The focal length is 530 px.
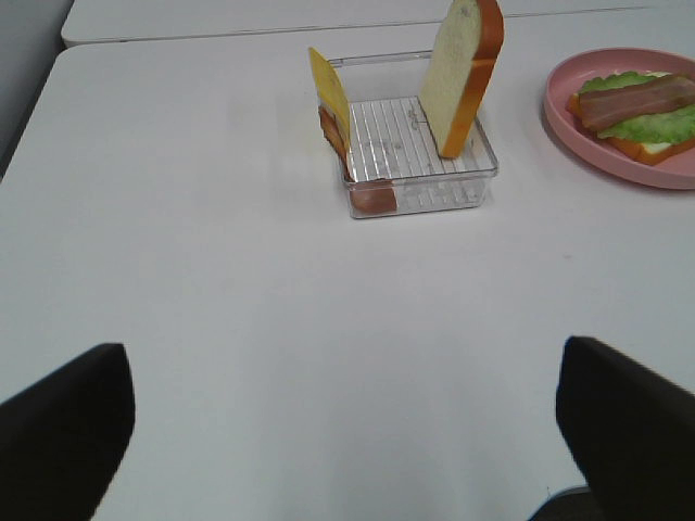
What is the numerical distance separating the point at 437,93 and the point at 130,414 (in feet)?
1.551

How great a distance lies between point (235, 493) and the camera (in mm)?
334

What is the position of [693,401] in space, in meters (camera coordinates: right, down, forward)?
(0.058, 0.027, 0.090)

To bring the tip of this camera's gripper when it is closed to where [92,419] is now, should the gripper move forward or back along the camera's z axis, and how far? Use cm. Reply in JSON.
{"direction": "back", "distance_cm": 1.8}

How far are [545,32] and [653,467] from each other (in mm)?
696

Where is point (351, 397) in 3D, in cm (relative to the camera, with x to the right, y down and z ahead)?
(0.4, 11.2, 37.3)

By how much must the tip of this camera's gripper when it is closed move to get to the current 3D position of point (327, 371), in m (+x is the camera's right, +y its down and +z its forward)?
(-0.013, 0.065, 0.265)

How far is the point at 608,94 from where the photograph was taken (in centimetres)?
54.2

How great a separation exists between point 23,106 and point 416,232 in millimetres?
480

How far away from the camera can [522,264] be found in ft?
1.468

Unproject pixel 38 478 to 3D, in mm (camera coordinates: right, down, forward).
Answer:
(-49, 38, 86)

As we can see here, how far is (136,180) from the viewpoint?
0.517 metres

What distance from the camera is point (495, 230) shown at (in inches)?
18.58

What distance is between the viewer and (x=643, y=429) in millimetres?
92

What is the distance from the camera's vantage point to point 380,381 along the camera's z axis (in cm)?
38.0

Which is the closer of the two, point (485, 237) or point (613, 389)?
point (613, 389)

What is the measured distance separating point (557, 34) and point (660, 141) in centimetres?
24.3

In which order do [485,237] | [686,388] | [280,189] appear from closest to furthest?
[686,388], [485,237], [280,189]

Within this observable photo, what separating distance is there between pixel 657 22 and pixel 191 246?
2.133 feet

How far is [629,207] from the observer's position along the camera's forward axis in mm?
488

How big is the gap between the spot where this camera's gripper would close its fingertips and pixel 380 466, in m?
0.251

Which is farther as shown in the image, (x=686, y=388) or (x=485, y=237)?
(x=485, y=237)

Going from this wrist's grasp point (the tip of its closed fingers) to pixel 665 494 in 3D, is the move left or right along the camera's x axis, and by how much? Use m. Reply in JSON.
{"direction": "right", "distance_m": 0.051}

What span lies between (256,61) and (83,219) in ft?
0.939

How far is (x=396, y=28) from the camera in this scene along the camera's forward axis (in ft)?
2.270

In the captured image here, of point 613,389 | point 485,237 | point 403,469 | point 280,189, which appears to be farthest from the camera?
point 280,189
